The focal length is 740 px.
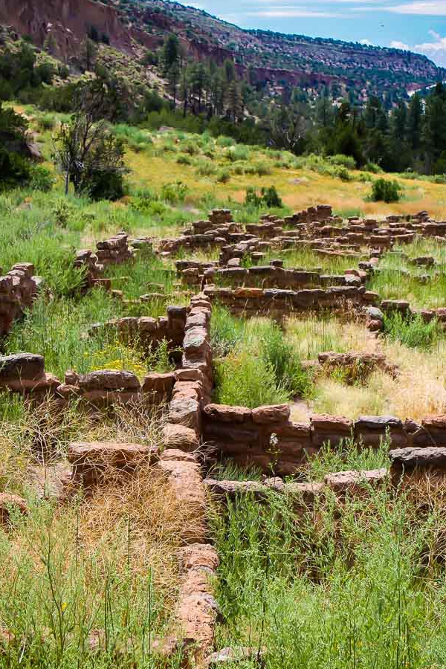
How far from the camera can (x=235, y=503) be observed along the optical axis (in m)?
5.44

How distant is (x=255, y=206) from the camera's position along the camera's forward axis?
27210 millimetres

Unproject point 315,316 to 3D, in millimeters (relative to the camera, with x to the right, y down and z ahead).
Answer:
(1613, -316, 12834)

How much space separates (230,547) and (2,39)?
2652 inches

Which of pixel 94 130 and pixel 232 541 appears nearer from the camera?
pixel 232 541

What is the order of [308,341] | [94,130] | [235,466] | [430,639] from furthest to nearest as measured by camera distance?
[94,130], [308,341], [235,466], [430,639]

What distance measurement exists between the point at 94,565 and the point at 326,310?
31.7ft

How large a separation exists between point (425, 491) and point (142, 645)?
312 cm

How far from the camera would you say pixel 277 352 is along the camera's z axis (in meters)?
9.33

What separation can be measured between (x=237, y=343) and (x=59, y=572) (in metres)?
6.43

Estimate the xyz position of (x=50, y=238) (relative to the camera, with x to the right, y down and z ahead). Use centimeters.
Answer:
(-340, -190, 1468)

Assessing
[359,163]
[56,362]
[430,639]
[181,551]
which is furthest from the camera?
[359,163]

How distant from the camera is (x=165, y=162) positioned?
3661 centimetres

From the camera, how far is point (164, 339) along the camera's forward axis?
9.85 m

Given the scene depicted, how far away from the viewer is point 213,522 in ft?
16.8

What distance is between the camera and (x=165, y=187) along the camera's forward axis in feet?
94.3

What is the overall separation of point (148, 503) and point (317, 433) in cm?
225

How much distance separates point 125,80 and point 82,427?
72.1 metres

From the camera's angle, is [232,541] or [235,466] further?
[235,466]

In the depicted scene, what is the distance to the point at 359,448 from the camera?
6718 mm

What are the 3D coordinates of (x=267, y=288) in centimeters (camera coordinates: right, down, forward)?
(89, -92, 1461)

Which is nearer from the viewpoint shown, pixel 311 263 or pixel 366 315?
pixel 366 315

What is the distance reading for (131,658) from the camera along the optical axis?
323 centimetres
